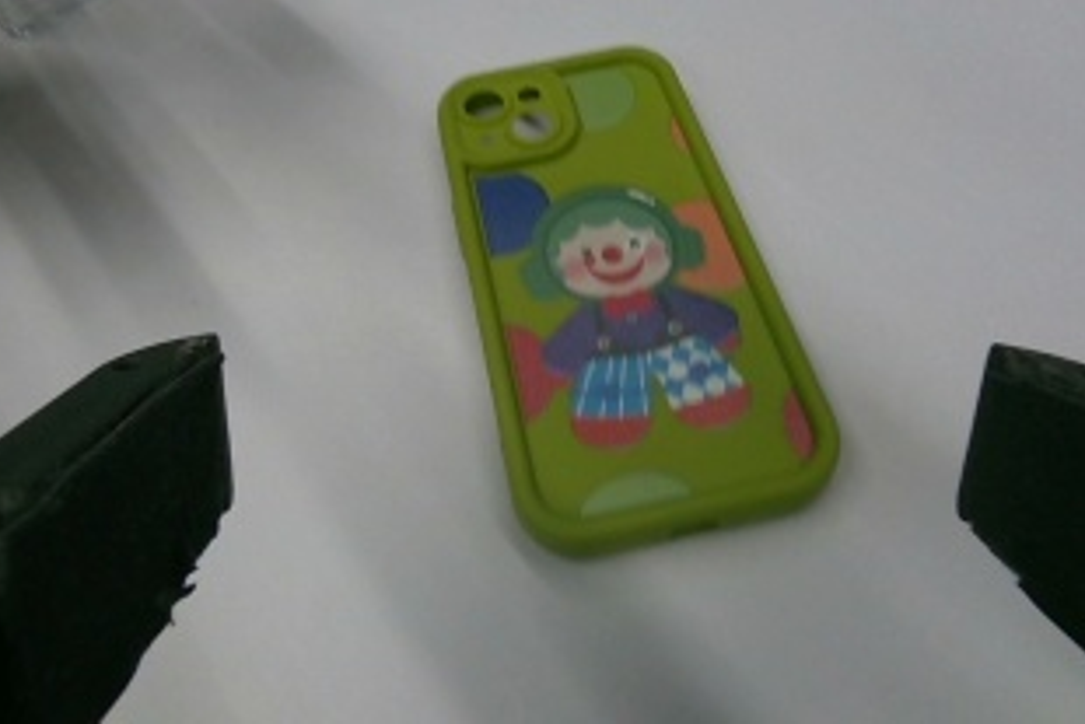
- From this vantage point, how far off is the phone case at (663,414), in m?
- The phone case at (663,414) has a depth from the camera of 0.176 metres.
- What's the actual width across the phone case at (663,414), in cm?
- Width-wise, the phone case at (663,414) comes in at 7.3 centimetres.
